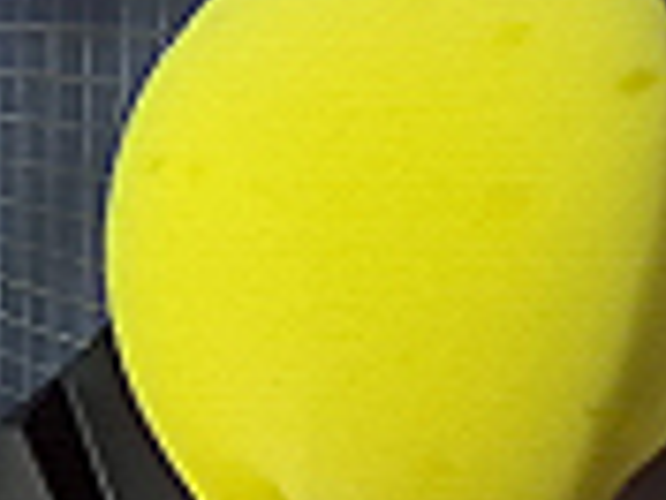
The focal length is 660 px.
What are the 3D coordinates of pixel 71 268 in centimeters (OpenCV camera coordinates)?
(-31.2, 2.3, 76.5)

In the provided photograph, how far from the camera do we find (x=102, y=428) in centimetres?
44.6

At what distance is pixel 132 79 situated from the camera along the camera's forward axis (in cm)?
68.1

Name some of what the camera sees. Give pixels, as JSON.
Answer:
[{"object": "bright yellow soft sponge", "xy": [427, 246]}]

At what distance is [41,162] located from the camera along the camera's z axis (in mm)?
760

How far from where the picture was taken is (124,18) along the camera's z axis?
2.217ft

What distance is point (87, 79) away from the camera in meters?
0.709

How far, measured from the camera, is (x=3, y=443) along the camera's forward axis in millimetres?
445

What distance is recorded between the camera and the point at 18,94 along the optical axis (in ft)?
2.497

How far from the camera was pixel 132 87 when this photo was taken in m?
0.682

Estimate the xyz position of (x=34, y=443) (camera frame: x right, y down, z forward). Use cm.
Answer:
(-21.0, 13.6, 44.4)
